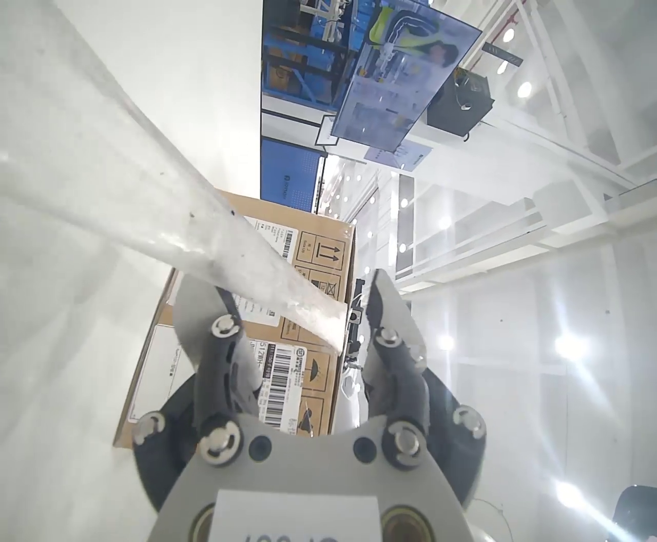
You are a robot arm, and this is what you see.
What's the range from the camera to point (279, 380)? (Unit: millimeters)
205 millimeters
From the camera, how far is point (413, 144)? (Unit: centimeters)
347 centimeters
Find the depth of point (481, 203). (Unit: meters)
4.79 meters
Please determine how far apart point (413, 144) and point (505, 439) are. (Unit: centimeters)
492 centimeters
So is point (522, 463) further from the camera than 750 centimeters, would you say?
no
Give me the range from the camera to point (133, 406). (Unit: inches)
7 inches
